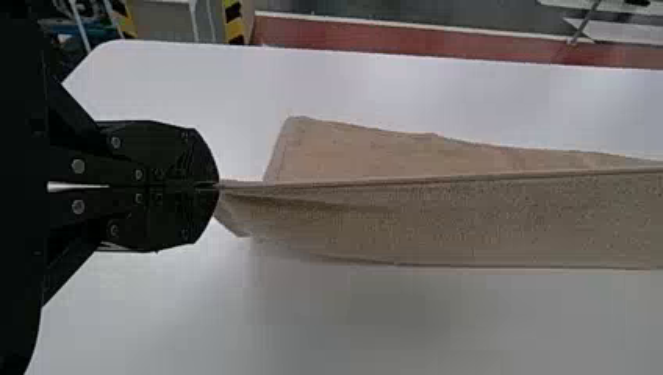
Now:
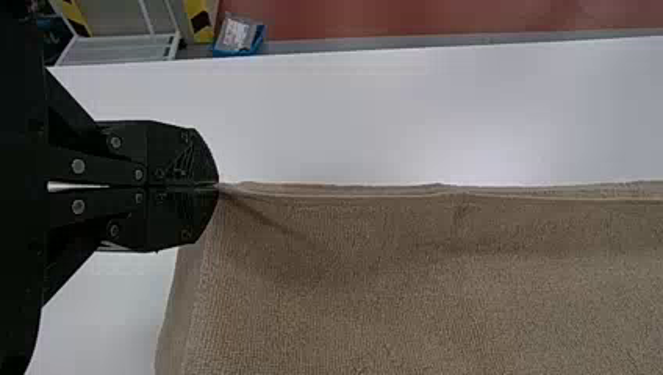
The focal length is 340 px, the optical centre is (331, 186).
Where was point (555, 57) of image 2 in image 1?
[540, 72]
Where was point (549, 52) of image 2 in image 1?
[536, 68]
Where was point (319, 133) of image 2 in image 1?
[370, 99]
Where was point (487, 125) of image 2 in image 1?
[487, 106]
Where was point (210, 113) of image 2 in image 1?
[292, 79]
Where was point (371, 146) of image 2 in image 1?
[406, 110]
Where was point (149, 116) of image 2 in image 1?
[250, 77]
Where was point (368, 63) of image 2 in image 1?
[403, 62]
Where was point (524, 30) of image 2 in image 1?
hidden
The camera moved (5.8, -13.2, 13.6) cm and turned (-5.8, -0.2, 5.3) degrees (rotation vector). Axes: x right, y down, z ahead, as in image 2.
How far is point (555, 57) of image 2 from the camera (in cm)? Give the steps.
Match in image 1: (540, 72)
Lens distortion: small
Without the rotation = (540, 72) rotated by (5.8, 0.2, -5.3) degrees = (537, 12)
Parallax in y = 12 - 57 = -45 px
Pixels from centre = 12 - 186 = -174 px
Depth = (focal length * move down - pixels from centre * move ahead) / parallax = (340 * (-13.2) - (-174) * 13.6) / (-45) = (-4488 - (-2366.4)) / (-45) = -2121.6 / (-45) = 47.1 cm
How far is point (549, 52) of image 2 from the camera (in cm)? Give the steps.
Match in image 1: (536, 68)
Lens distortion: small
Without the rotation = (536, 68) rotated by (5.8, 0.2, -5.3) degrees = (533, 8)
Parallax in y = 8 - 52 = -44 px
Pixels from centre = 8 - 186 = -178 px
Depth = (focal length * move down - pixels from centre * move ahead) / parallax = (340 * (-13.2) - (-178) * 13.6) / (-44) = (-4488 - (-2420.8)) / (-44) = -2067.2 / (-44) = 47.0 cm
